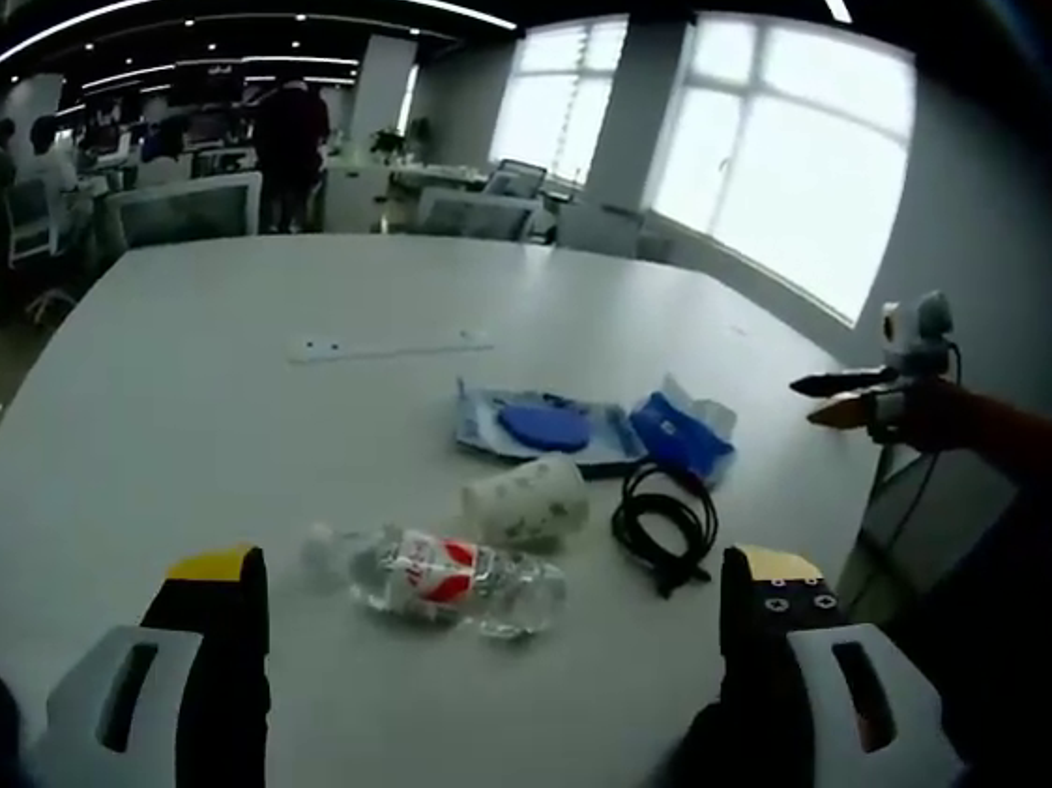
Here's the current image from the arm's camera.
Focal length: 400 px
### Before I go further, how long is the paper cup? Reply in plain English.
The true length of the paper cup, not its pixel size, is 3.6 inches.

